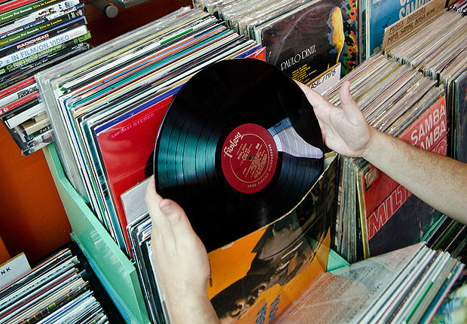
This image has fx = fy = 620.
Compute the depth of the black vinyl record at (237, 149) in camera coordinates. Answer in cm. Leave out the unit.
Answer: 88.9
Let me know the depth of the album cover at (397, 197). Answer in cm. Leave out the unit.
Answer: 113.0
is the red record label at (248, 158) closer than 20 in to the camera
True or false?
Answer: false
